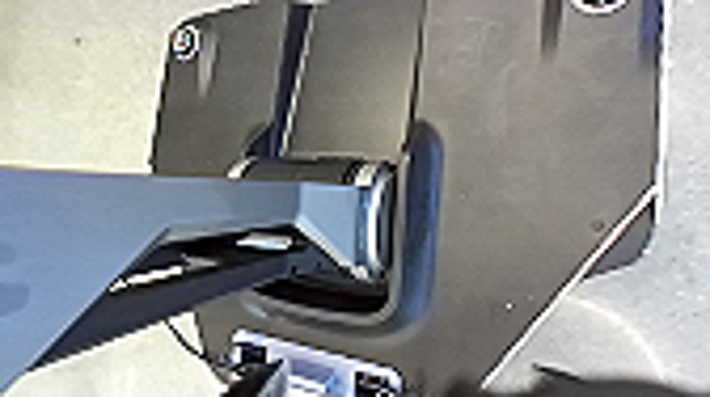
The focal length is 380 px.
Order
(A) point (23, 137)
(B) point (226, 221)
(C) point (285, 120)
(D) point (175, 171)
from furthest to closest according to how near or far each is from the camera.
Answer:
1. (A) point (23, 137)
2. (D) point (175, 171)
3. (C) point (285, 120)
4. (B) point (226, 221)

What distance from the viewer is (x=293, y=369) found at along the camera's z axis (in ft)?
1.444

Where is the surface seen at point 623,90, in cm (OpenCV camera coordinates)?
(24.8, -9.9, 35.0)

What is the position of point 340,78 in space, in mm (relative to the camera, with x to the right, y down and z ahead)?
(-18, -162, 514)

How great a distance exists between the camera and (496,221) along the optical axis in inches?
14.73

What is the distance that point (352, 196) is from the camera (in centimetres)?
33.3

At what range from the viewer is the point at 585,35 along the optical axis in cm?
36.7

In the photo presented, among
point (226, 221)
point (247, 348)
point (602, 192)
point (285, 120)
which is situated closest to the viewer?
point (226, 221)

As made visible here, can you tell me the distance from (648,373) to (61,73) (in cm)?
156.3

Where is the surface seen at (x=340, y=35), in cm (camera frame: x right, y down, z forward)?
(-1.9, -22.6, 53.1)

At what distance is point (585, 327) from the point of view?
24.01 inches

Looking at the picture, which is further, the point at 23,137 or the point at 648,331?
the point at 23,137

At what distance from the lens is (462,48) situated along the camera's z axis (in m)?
0.410

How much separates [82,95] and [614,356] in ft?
4.613

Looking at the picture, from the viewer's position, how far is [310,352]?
0.443 meters

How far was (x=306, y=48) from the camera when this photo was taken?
1.793 ft

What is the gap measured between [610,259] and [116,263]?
0.417 metres

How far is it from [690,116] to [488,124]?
382mm

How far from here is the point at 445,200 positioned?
1.287 ft

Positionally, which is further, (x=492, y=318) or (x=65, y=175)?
(x=492, y=318)

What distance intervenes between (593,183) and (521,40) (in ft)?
0.529

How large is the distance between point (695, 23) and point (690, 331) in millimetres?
447

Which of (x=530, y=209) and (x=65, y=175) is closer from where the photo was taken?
(x=65, y=175)
